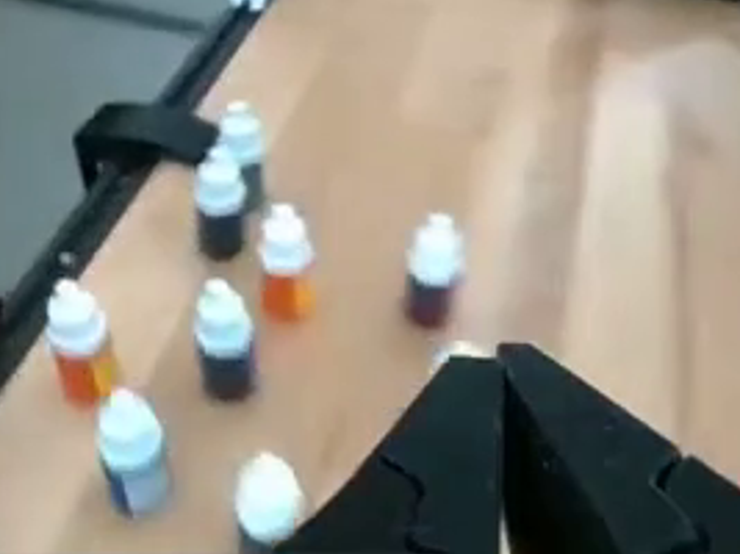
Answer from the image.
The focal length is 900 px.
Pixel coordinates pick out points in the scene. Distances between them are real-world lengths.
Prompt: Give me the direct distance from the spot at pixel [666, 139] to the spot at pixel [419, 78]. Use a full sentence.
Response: Taking depth into account, the spot at pixel [666, 139] and the spot at pixel [419, 78] are 12.4 cm apart.

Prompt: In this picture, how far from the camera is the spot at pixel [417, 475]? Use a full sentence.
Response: From where the picture was taken, the spot at pixel [417, 475] is about 7.2 cm away.

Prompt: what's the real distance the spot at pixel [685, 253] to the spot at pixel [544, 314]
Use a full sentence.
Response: The spot at pixel [685, 253] and the spot at pixel [544, 314] are 7.4 cm apart.

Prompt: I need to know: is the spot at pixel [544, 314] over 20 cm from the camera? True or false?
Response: true

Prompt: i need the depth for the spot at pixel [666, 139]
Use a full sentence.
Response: Seen from the camera, the spot at pixel [666, 139] lies at a depth of 42.0 cm.

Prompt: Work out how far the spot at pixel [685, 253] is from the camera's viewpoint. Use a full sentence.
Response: From the look of it, the spot at pixel [685, 253] is 36.9 cm from the camera.

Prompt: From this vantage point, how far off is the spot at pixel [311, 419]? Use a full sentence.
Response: The spot at pixel [311, 419] is at a depth of 30.7 cm.

